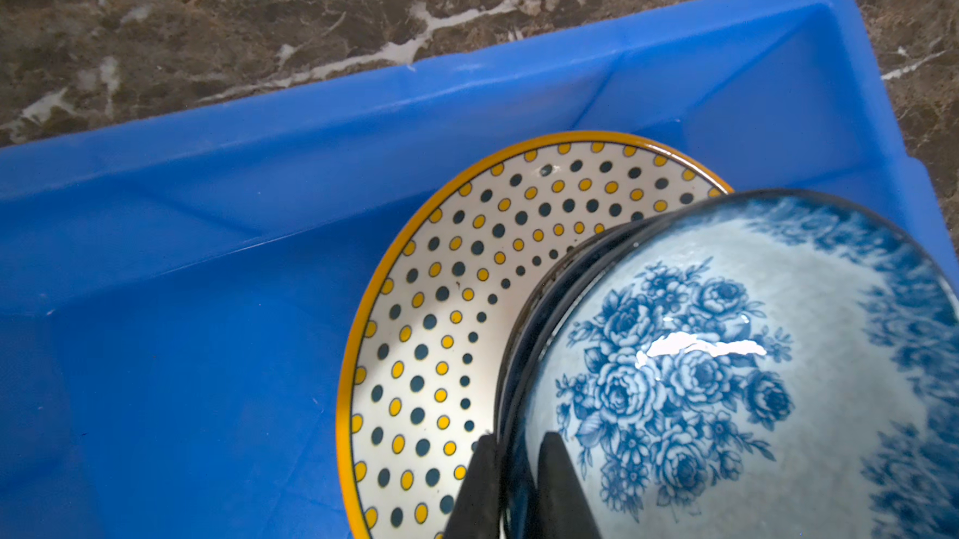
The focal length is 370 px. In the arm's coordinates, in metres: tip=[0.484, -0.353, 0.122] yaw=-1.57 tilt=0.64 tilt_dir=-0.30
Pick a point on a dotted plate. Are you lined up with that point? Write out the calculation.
Dotted plate: pixel (452, 290)
Spot straight below the gripper: (514, 461)
Offset right in the image ≈ -0.013 m
Offset up in the image ≈ 0.043 m
Image right, in the arm's axes = (cos(yaw), sin(yaw)) = (cos(-1.57), sin(-1.57)) = (0.001, -1.000)
Image up, in the arm's axes = (-sin(yaw), cos(yaw)) = (1.000, 0.001)
Move = offset right × image right + offset up × image up = -0.013 × (0.001, -1.000) + 0.043 × (1.000, 0.001) = (0.043, 0.013) m
Target = tip + move = (0.484, -0.353) + (0.043, 0.013) = (0.527, -0.340) m
Distance to move = √(0.043² + 0.013²) = 0.045 m
Lined up (within 0.02 m)? 0.045 ≥ 0.02, so no
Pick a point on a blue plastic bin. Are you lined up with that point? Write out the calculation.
Blue plastic bin: pixel (226, 177)
Spot straight below the gripper: (514, 461)
Offset right in the image ≈ -0.082 m
Offset up in the image ≈ 0.072 m
Image right, in the arm's axes = (cos(yaw), sin(yaw)) = (cos(-1.57), sin(-1.57)) = (0.001, -1.000)
Image up, in the arm's axes = (-sin(yaw), cos(yaw)) = (1.000, 0.001)
Move = offset right × image right + offset up × image up = -0.082 × (0.001, -1.000) + 0.072 × (1.000, 0.001) = (0.072, 0.082) m
Target = tip + move = (0.484, -0.353) + (0.072, 0.082) = (0.556, -0.271) m
Distance to move = √(0.072² + 0.082²) = 0.109 m
Lined up (within 0.02 m)? 0.109 ≥ 0.02, so no
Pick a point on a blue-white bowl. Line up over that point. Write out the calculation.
Blue-white bowl: pixel (735, 375)
Spot straight below the gripper: (514, 461)
Offset right in the image ≈ 0.077 m
Offset up in the image ≈ 0.015 m
Image right, in the arm's axes = (cos(yaw), sin(yaw)) = (cos(-1.57), sin(-1.57)) = (0.001, -1.000)
Image up, in the arm's axes = (-sin(yaw), cos(yaw)) = (1.000, 0.001)
Move = offset right × image right + offset up × image up = 0.077 × (0.001, -1.000) + 0.015 × (1.000, 0.001) = (0.015, -0.077) m
Target = tip + move = (0.484, -0.353) + (0.015, -0.077) = (0.499, -0.430) m
Distance to move = √(0.015² + (-0.077)²) = 0.078 m
Lined up before the move (within 0.02 m)? 0.078 ≥ 0.02, so no
